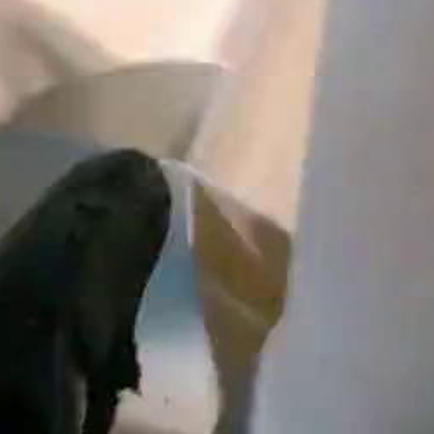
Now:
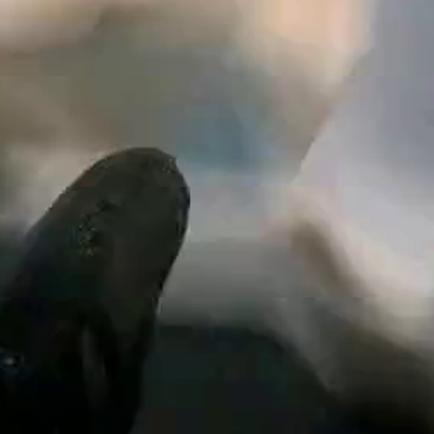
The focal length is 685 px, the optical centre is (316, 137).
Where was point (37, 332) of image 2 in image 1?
on the gripper
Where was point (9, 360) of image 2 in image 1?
on the gripper
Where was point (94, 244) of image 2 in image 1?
on the gripper
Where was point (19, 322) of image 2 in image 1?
on the gripper
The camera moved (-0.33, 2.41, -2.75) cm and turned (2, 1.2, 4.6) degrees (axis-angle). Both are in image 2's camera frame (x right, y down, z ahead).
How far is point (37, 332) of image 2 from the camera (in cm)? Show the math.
In image 1: it moves with the camera, so can't triangulate
Depth ≈ 6.7 cm
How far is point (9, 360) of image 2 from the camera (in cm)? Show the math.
In image 1: it moves with the camera, so can't triangulate
Depth ≈ 6.3 cm
